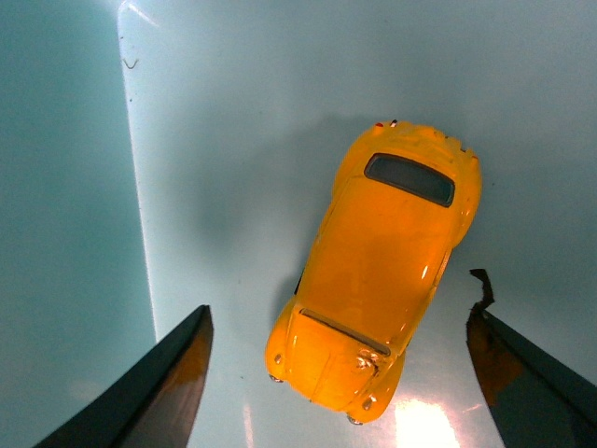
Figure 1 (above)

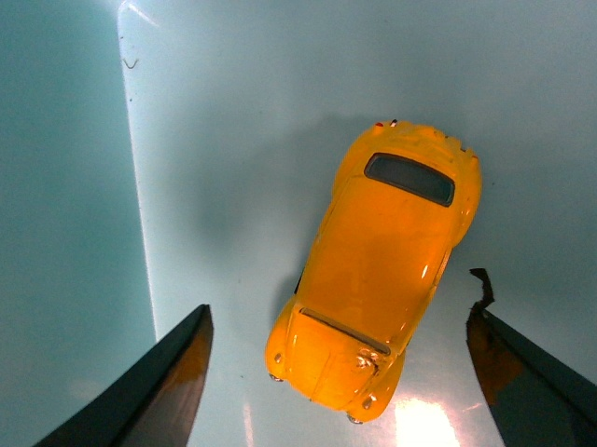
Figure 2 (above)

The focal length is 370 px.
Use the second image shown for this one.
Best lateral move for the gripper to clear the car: left.
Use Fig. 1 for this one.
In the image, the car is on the right.
